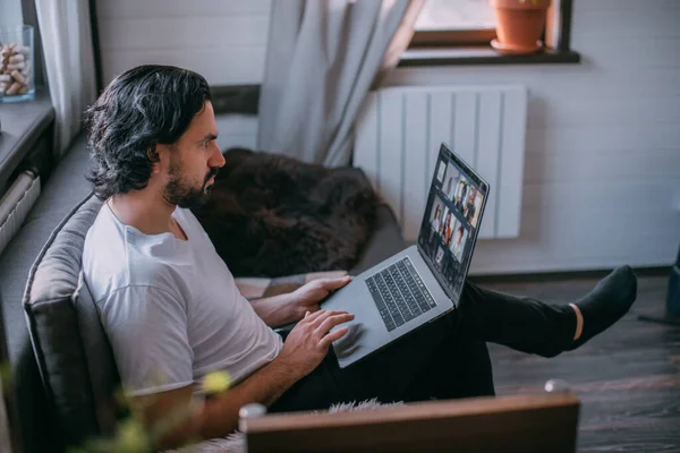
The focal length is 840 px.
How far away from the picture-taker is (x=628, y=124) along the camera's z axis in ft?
10.2

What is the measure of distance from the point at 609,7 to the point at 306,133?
3.86 ft

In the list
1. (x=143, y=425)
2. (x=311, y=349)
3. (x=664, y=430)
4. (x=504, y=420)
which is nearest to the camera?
(x=504, y=420)

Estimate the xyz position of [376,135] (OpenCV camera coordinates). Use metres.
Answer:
(0.13, -0.32, 2.95)

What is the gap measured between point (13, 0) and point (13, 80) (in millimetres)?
424

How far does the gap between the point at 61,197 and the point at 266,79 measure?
1123 millimetres

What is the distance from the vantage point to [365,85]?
2.84 meters

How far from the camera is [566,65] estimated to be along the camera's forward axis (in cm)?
303

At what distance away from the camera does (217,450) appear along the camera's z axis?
1.37 metres

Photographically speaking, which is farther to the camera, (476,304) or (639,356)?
(639,356)

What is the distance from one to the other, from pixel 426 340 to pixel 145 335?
57 centimetres

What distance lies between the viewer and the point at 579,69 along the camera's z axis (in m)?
3.04

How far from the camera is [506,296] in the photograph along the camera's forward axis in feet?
6.16

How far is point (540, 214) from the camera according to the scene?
321 centimetres

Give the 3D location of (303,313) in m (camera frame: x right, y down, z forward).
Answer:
(-0.08, 0.19, 1.85)

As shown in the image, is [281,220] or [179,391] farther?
[281,220]

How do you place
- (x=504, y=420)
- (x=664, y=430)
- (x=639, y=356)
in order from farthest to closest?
(x=639, y=356), (x=664, y=430), (x=504, y=420)

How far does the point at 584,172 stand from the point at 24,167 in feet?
6.59

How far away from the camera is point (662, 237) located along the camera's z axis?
3.27m

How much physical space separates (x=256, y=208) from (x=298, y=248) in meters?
0.21

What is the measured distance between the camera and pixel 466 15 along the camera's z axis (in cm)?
312

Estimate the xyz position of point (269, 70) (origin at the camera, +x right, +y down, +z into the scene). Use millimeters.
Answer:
(-242, -533, 2887)

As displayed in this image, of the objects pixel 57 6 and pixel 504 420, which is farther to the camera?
pixel 57 6
